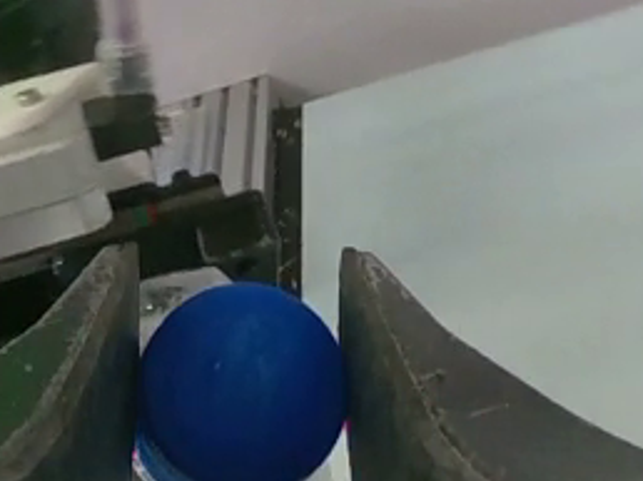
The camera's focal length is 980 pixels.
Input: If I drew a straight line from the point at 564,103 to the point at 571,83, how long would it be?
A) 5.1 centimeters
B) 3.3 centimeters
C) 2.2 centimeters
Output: C
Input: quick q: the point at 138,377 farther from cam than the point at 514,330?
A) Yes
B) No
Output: B
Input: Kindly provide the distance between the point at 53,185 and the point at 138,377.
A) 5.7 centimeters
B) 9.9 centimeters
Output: B
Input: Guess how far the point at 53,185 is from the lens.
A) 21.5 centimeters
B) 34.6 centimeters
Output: A
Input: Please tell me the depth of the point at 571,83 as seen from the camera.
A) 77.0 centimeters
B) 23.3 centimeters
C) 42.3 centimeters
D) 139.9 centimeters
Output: A
